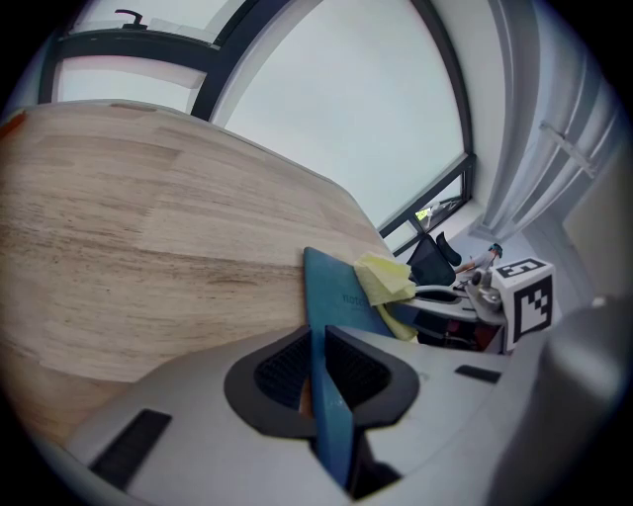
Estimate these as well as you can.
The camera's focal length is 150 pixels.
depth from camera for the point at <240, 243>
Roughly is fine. about 12 cm
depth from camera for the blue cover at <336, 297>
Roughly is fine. about 14 cm
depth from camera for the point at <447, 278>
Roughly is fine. about 104 cm
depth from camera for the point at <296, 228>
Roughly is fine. about 19 cm
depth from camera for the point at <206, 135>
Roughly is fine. about 18 cm
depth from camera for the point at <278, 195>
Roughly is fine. about 21 cm
